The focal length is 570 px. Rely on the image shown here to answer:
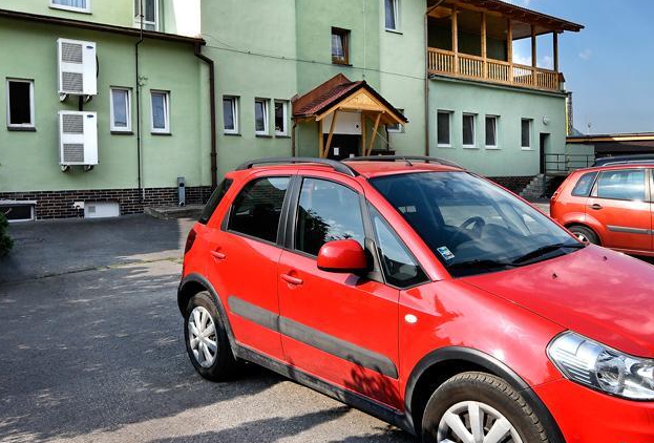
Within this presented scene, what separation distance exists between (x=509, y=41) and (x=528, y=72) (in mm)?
2274

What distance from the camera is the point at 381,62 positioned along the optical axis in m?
22.0

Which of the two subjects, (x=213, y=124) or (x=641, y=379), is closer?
(x=641, y=379)

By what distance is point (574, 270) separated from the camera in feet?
11.0

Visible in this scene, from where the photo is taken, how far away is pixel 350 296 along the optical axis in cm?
342

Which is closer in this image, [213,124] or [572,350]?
[572,350]

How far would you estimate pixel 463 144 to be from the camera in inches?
981

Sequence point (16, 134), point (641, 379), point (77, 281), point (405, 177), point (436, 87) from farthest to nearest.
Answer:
point (436, 87)
point (16, 134)
point (77, 281)
point (405, 177)
point (641, 379)

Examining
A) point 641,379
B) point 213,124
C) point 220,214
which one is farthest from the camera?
point 213,124

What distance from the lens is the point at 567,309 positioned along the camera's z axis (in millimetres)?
2800

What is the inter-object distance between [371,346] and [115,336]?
3.75m

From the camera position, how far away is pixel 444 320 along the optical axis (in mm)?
2935

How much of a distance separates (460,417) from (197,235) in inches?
111

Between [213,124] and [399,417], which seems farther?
[213,124]

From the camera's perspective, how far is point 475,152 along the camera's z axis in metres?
25.1

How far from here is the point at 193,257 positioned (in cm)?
490

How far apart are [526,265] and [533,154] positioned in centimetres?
2638

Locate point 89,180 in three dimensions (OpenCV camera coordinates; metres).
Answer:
(-6.42, -1.15, 15.60)

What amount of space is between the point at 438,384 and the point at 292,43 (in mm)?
17625

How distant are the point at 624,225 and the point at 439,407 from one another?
7.02 m

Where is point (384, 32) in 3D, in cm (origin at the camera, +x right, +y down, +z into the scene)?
(229, -748, 2214)

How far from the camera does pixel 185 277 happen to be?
498 cm

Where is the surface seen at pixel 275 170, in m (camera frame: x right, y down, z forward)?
(-0.39, -0.40, 4.40)
